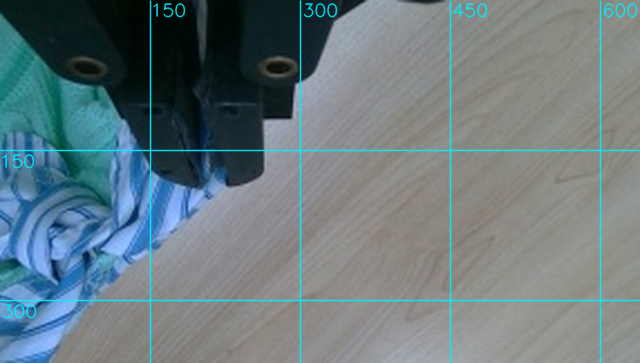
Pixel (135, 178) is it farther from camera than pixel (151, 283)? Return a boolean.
False
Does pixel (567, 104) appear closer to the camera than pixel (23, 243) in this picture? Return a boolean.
False
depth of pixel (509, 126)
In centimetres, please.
About 22.1 centimeters
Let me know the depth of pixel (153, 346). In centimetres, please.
About 25.3 centimeters
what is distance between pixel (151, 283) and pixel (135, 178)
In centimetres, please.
About 16.1 centimeters
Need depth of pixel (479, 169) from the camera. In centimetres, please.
About 22.8 centimeters
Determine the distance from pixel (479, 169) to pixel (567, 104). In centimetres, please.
About 4.4 centimeters
